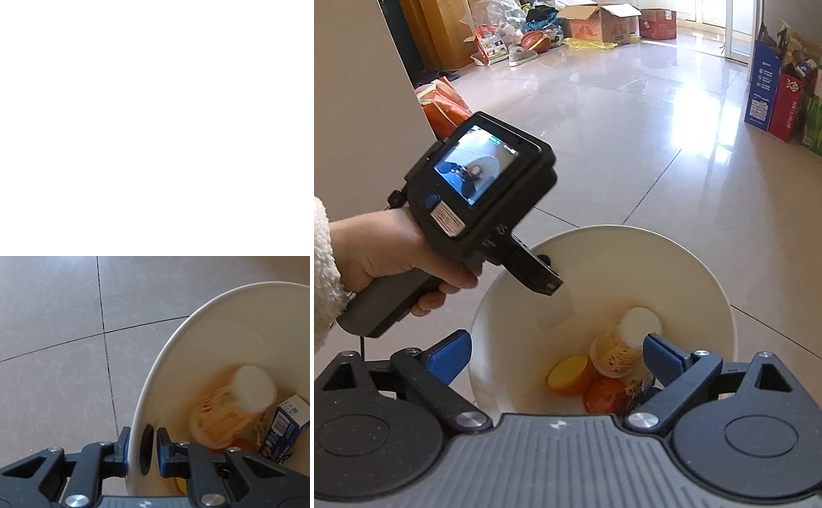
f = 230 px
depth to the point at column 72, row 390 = 40.0 cm
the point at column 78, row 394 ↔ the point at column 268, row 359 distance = 31.5 cm
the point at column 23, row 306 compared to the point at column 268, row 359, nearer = The point at column 268, row 359
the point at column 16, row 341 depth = 44.7 cm
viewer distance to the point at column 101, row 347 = 42.2 cm
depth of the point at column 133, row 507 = 6.5 cm
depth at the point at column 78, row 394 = 39.7 cm
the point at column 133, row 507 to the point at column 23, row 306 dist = 56.0 cm
